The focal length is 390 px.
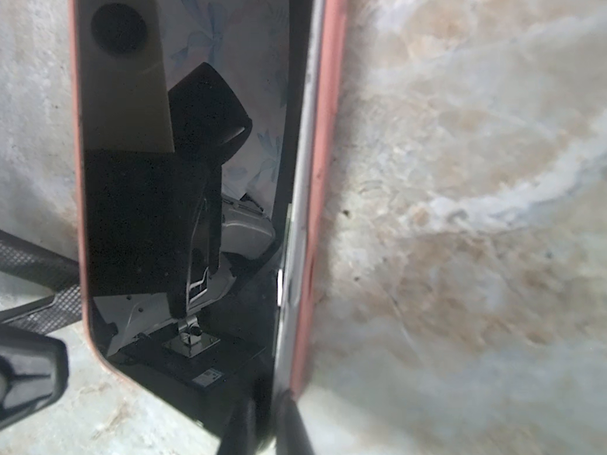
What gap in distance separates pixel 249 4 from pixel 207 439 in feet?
0.404

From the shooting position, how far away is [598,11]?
7.1 centimetres

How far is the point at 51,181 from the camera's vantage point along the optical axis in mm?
128

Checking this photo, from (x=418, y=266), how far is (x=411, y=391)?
30mm

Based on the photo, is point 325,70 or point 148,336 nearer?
point 325,70

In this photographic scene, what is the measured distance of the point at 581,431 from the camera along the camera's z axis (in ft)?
0.299

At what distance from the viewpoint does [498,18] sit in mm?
75

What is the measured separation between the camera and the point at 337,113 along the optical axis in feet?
0.294

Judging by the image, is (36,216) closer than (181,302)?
No

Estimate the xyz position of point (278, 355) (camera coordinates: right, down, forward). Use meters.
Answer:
(-0.007, 0.029, 0.098)

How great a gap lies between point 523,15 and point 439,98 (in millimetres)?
19

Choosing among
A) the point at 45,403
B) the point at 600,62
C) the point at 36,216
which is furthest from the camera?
the point at 36,216

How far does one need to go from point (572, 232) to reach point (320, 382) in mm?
68

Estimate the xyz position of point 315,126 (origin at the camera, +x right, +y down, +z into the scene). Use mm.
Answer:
(2, -22, 89)

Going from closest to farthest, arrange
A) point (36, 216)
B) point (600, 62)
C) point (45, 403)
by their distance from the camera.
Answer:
point (600, 62)
point (45, 403)
point (36, 216)

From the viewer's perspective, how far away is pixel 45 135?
123mm

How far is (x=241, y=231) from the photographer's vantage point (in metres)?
0.101

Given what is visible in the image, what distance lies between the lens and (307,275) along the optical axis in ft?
0.327

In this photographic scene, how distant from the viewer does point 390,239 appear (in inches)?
3.69

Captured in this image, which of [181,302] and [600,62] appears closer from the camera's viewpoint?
[600,62]

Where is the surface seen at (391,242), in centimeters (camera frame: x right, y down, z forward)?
(2.0, 0.3, 9.4)

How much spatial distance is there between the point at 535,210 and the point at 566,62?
26mm
